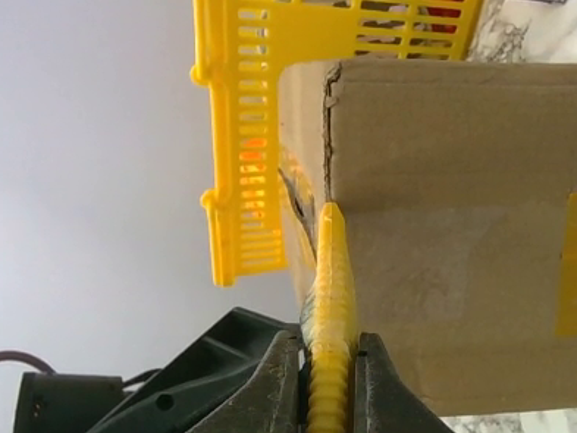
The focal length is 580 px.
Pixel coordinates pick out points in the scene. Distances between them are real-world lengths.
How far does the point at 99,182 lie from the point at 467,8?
631 millimetres

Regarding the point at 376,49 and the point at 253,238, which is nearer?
the point at 376,49

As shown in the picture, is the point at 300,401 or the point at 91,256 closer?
the point at 300,401

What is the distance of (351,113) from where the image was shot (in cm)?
20.1

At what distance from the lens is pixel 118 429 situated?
0.912 ft

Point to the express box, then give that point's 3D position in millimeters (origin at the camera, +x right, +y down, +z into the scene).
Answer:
[517,220], at (88, 1, 213)

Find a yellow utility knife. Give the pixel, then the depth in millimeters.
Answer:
(329, 257), 162 millimeters

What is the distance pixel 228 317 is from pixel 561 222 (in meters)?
0.185

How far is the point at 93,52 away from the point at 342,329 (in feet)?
2.895

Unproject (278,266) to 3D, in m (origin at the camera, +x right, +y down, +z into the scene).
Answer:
(-0.011, 0.061, 0.698)

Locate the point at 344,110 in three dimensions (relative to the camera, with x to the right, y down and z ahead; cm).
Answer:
(2.0, -3.6, 20.1)

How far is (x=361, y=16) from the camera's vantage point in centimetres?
49.2

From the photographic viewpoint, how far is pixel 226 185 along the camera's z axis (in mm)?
589

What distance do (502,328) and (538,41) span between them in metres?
0.263

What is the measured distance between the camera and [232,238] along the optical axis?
0.647 m

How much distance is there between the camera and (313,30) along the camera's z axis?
493 mm

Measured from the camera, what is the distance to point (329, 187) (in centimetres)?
20.9

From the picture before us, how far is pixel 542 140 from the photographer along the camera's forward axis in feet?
0.670
